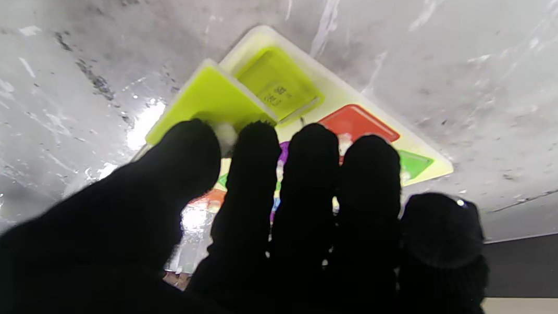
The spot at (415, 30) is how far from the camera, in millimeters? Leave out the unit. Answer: 121
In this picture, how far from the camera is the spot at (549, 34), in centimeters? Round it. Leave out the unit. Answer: 12
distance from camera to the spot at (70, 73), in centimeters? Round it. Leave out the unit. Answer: 14
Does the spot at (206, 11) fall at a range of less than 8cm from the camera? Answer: No
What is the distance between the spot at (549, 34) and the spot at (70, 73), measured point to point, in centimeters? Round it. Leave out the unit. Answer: 22
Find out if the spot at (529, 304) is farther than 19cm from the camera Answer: Yes
